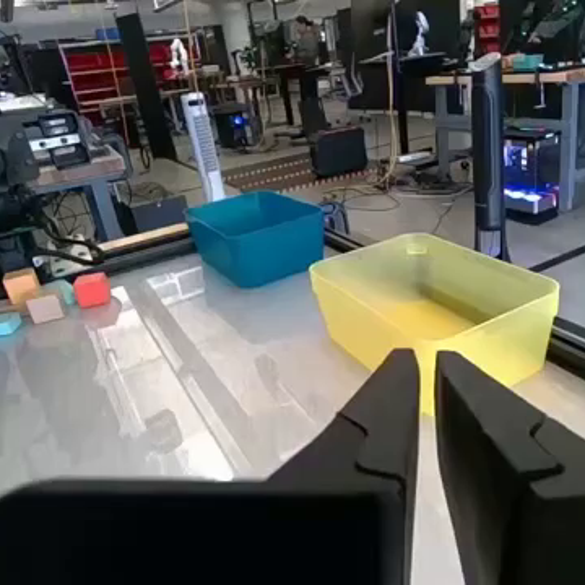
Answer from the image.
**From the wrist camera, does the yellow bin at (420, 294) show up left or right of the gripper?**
Right.

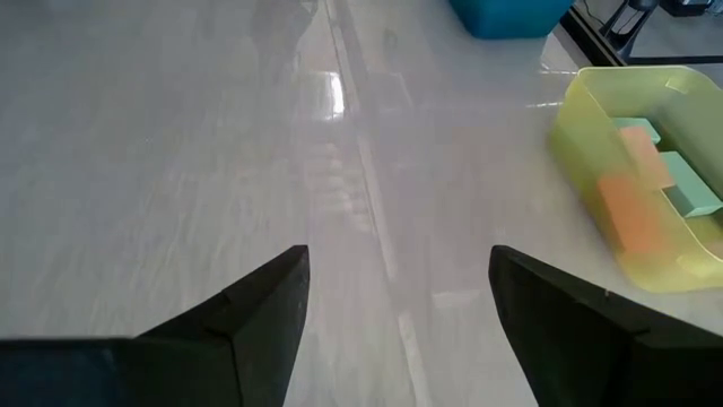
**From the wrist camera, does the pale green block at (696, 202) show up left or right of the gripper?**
Right.

